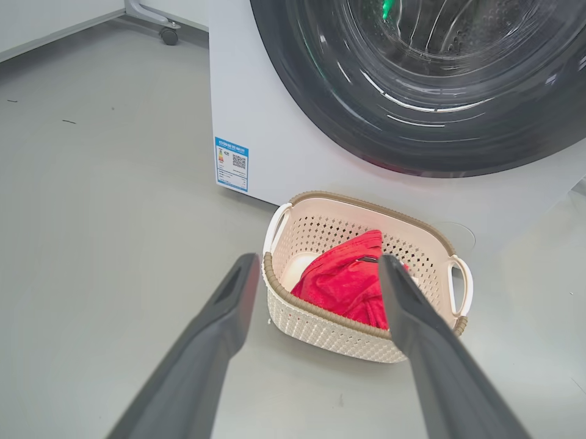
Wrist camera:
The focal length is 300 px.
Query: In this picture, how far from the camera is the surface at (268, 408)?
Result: about 41 cm
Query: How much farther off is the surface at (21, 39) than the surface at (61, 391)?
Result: about 36 cm
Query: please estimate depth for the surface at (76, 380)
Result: about 37 cm
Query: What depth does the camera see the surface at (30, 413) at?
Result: about 34 cm
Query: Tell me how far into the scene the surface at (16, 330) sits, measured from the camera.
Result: about 39 cm
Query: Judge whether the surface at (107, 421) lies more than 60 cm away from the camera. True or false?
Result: false
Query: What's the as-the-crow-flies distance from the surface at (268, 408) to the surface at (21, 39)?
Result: about 96 cm
